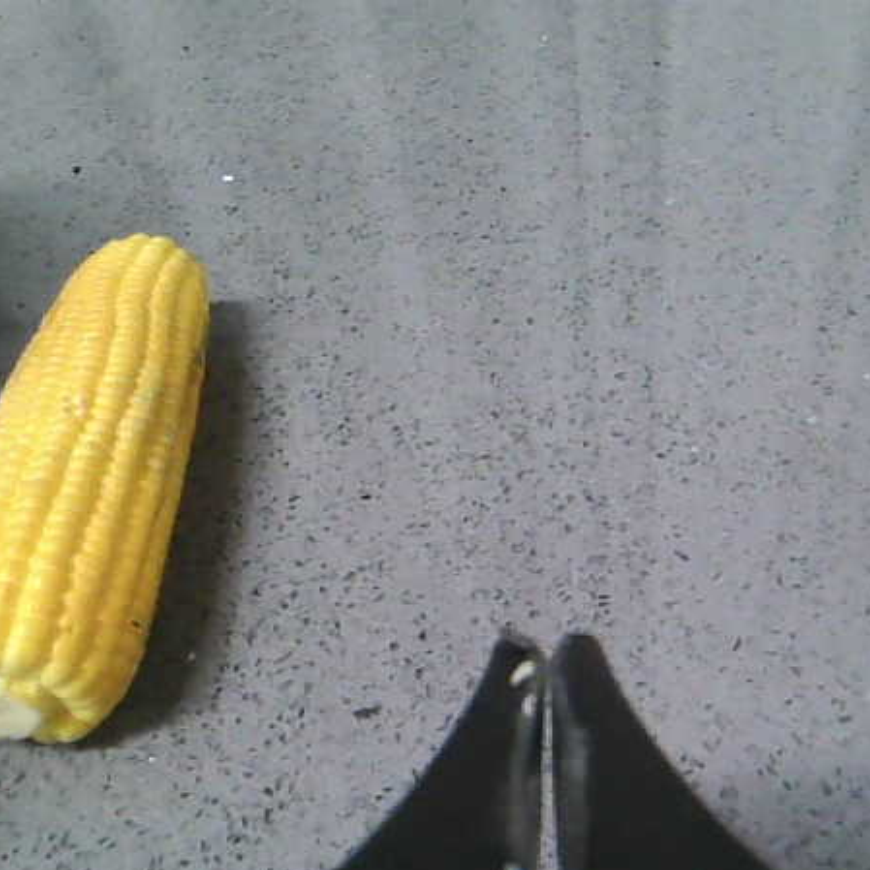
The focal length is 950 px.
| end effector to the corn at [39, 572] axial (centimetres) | 8.5 |
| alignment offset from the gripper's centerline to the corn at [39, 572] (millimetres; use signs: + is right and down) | -107, 27 |
